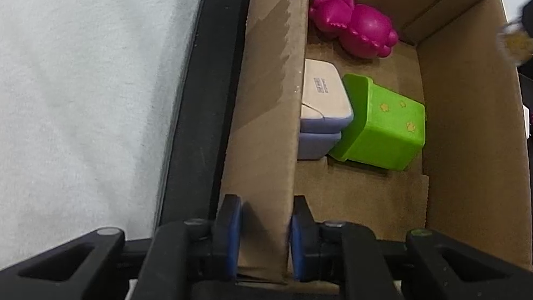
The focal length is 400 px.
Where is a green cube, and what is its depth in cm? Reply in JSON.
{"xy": [386, 135], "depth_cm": 22.1}
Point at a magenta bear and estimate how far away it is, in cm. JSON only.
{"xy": [365, 33], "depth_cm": 25.6}
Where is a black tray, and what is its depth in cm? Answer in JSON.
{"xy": [201, 130], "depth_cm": 23.2}
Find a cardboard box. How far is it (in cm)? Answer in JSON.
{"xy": [466, 188], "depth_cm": 22.9}
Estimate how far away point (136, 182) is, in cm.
21.0
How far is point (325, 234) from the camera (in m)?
0.103
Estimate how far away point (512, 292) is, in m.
0.062
